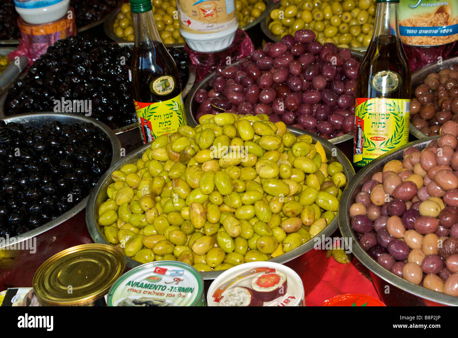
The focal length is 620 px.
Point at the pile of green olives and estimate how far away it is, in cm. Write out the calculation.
Location: (222, 195)
Opposite edges: (96, 215), (343, 175)
Span in pixels = √((343 − 96)² + (215 − 175)²) = 250 px
Physical span ≈ 32.0 cm
Depth = focal length × physical span ÷ span in pixels = 620 × 32.0 ÷ 250 = 79.4 cm
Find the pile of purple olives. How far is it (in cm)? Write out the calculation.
Location: (289, 85)
Opposite edges: (197, 91), (355, 85)
Span in pixels = √((355 − 197)² + (91 − 85)²) = 158 px
Physical span ≈ 26.7 cm
Depth = focal length × physical span ÷ span in pixels = 620 × 26.7 ÷ 158 = 104.8 cm
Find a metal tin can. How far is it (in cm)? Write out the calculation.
Location: (159, 286)
Opposite edges: (108, 292), (203, 282)
Span in pixels = √((203 − 108)² + (292 − 282)²) = 96 px
Physical span ≈ 9.6 cm
Depth = focal length × physical span ÷ span in pixels = 620 × 9.6 ÷ 96 = 62.0 cm
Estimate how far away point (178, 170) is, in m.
0.808
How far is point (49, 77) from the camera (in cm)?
116.6
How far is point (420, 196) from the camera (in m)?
0.757
